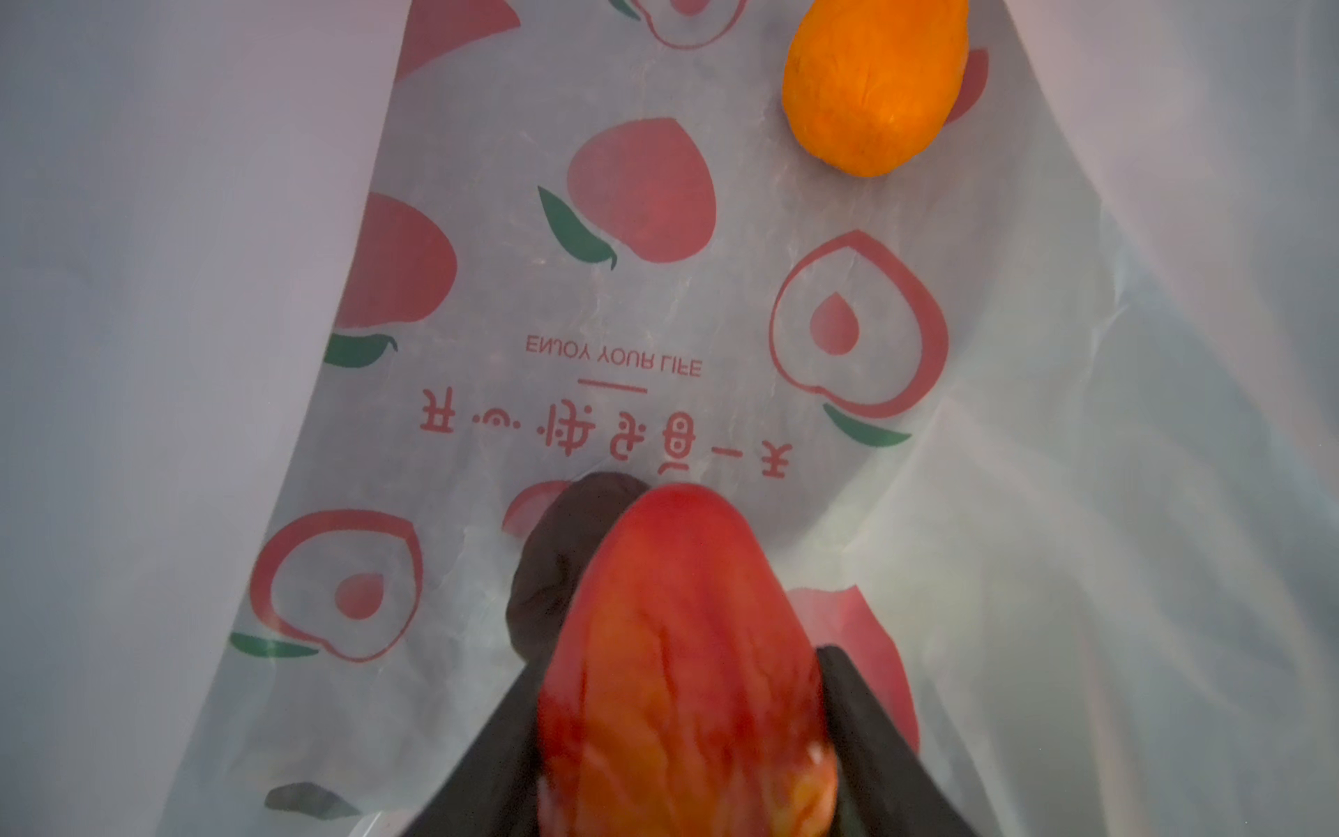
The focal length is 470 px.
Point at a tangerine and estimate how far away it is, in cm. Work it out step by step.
Pixel: (874, 87)
Edges: (782, 88), (961, 88)
Apparent size = 961 - 782 = 179 px
Real size ~ 5.6 cm
Distance = focal length * real size / apparent size = 470 * 5.6 / 179 = 14.7 cm
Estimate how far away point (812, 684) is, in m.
0.079
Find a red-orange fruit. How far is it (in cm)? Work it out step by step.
Pixel: (675, 593)
Edges: (551, 660), (816, 660)
Apparent size = 816 - 551 = 265 px
Real size ~ 4.5 cm
Distance = focal length * real size / apparent size = 470 * 4.5 / 265 = 8.0 cm
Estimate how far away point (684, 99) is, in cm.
18.1
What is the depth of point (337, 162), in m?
0.179
